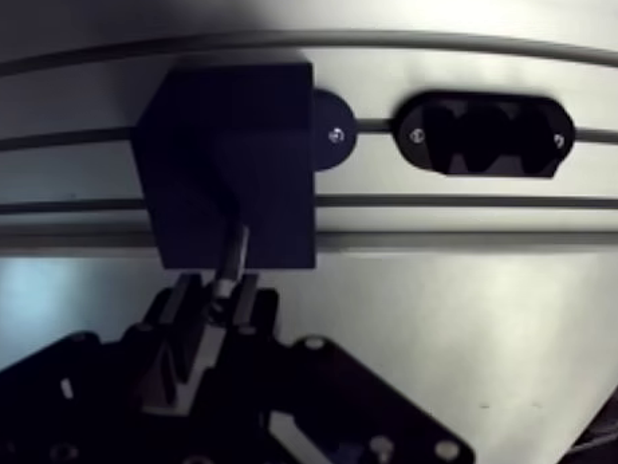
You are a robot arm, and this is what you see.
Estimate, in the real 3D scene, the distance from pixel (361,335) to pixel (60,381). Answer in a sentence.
They're about 10.9 inches apart.
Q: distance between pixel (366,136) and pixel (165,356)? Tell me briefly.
Roughly 7.1 inches in a straight line.
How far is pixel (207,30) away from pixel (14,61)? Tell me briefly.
Straight line: 4.7 inches.
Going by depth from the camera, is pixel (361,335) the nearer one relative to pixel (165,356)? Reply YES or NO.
NO
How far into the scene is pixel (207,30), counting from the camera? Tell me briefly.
Looks like 9.3 inches.
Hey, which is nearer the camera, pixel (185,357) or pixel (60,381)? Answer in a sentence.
That's pixel (60,381).
